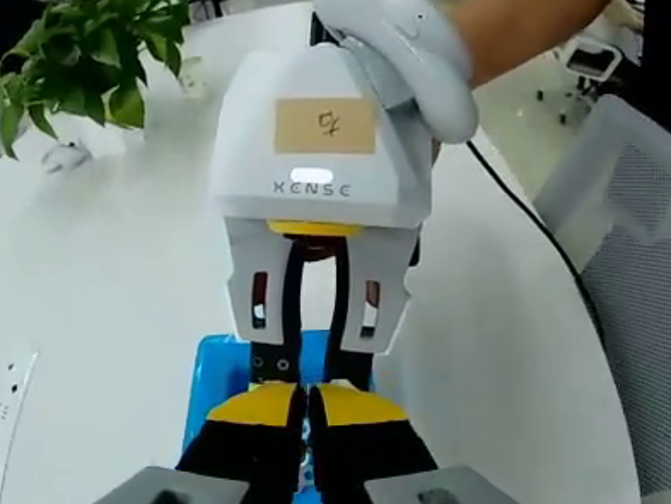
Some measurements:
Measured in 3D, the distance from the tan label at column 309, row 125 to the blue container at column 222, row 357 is nine inches.
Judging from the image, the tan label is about one inch long.
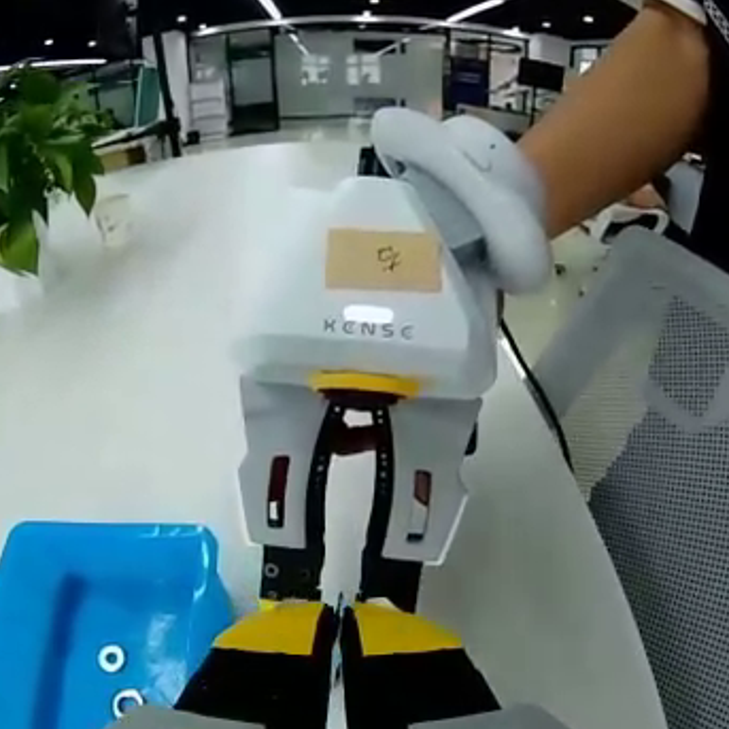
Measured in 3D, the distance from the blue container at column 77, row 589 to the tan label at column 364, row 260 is ten inches.
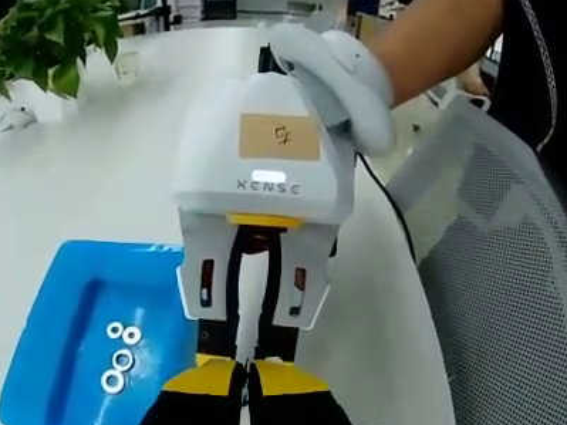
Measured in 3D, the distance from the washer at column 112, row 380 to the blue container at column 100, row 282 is four inches.
